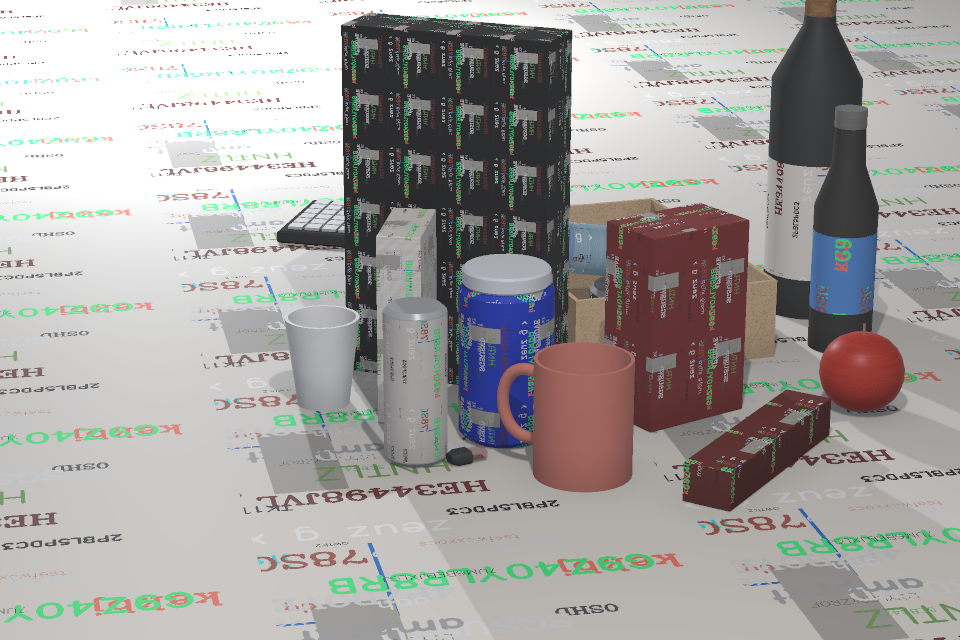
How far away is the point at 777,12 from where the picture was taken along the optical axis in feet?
12.453

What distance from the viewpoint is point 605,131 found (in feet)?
10.005

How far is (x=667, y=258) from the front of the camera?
78.58 inches

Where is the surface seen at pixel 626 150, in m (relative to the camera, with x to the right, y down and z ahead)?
(0.183, -0.212, 2.957)

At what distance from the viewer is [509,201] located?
6.809ft

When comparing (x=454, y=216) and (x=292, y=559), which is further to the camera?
(x=454, y=216)

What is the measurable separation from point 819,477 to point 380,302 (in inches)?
15.70

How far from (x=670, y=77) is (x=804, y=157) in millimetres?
1086

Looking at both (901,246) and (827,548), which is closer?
(827,548)

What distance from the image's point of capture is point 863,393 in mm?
2054

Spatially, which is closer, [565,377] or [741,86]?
[565,377]

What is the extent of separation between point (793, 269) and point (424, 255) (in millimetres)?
460

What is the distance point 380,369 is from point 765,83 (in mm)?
1412

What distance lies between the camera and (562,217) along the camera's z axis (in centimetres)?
210.4

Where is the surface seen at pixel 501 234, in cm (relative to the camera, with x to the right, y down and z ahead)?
(1.9, -7.5, 208.8)

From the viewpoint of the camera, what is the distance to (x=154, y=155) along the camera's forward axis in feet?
9.609

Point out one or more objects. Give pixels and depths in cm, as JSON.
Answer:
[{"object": "box", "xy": [679, 310], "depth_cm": 202.0}, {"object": "jar", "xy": [500, 341], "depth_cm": 196.7}]

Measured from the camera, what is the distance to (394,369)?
6.355 feet
